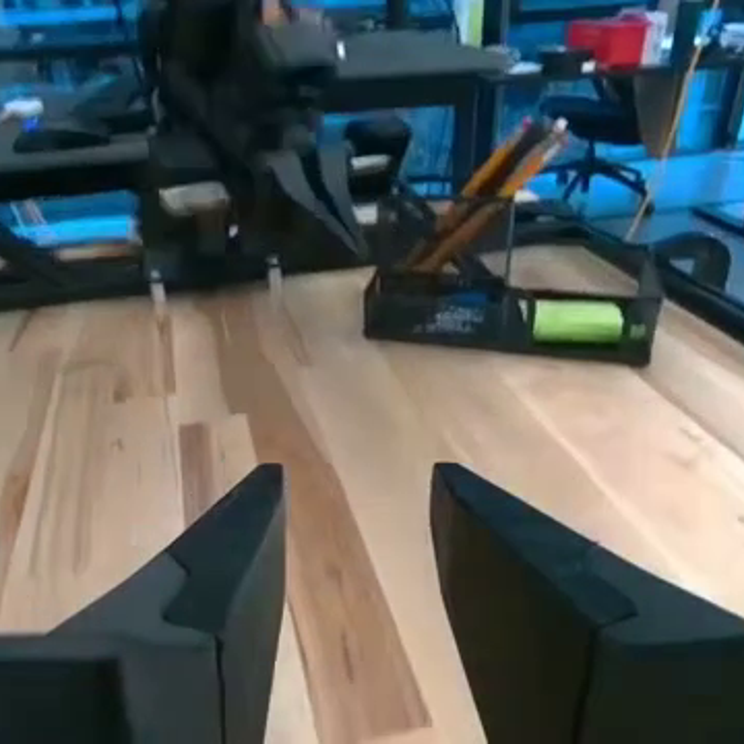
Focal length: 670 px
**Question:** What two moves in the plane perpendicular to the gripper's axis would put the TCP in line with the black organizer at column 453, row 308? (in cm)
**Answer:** 9.7 centimetres right; 7.6 centimetres down.

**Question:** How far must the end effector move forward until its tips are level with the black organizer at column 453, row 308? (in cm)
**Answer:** 38.9 centimetres.

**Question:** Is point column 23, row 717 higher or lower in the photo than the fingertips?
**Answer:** Lower.

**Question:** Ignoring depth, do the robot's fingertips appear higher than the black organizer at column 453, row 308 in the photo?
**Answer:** No.

